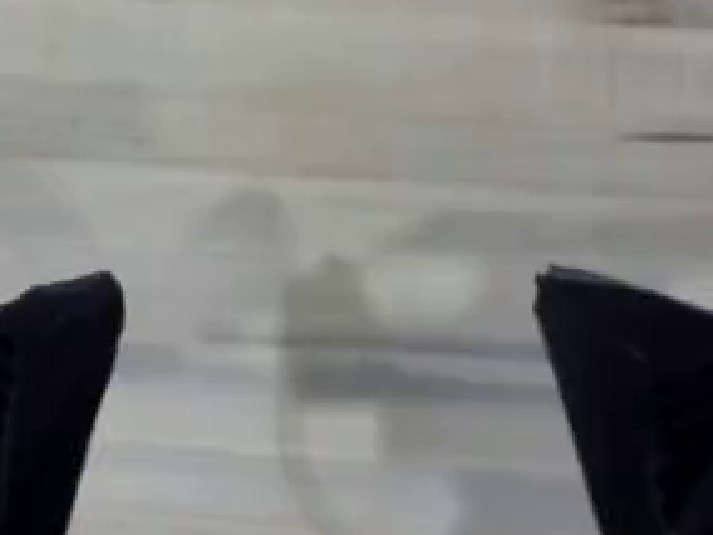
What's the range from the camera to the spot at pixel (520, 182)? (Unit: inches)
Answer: 19in
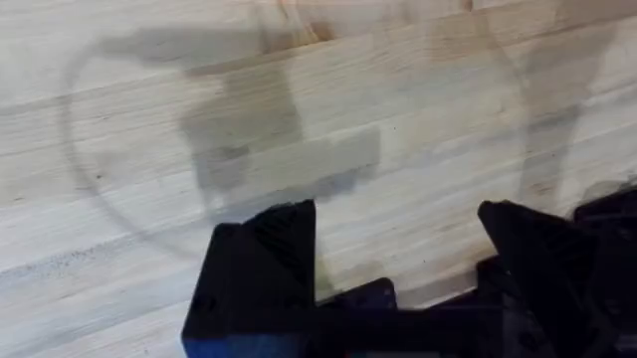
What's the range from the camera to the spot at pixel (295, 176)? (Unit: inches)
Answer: 15in
